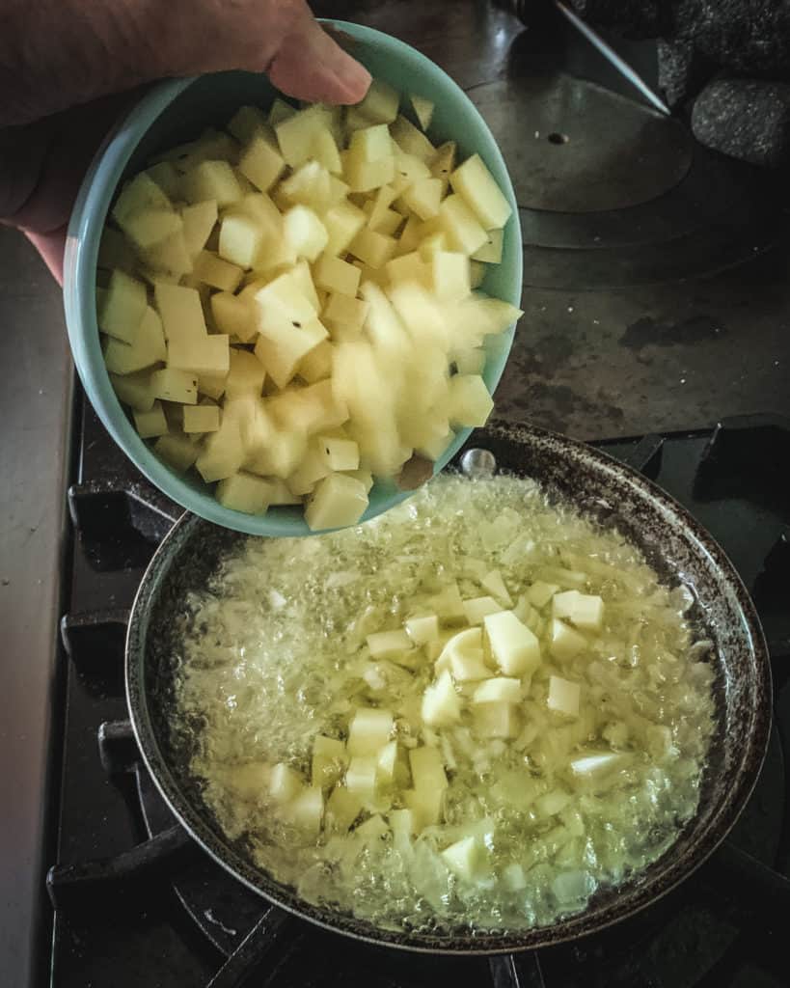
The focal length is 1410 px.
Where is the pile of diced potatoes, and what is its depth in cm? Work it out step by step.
Location: (302, 302)
Edges: (176, 468), (428, 105)
Apparent size = √((428 - 176)² + (468 - 105)²) = 442 px
True size ≈ 14.3 cm
Distance = focal length × true size / apparent size = 1410 × 14.3 / 442 = 45.6 cm
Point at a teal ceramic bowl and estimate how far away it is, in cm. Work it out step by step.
Location: (185, 123)
Edges: (98, 416), (419, 52)
Apparent size = √((419 - 98)² + (416 - 52)²) = 485 px
True size ≈ 15.6 cm
Distance = focal length × true size / apparent size = 1410 × 15.6 / 485 = 45.4 cm
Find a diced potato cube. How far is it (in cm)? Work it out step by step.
Location: (481, 193)
Edges: (463, 163), (502, 225)
Apparent size = √((502 - 463)² + (225 - 163)²) = 73 px
True size ≈ 2.4 cm
Distance = focal length × true size / apparent size = 1410 × 2.4 / 73 = 46.4 cm
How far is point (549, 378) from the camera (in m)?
0.64
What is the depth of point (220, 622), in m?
0.53
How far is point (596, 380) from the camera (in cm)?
64.3
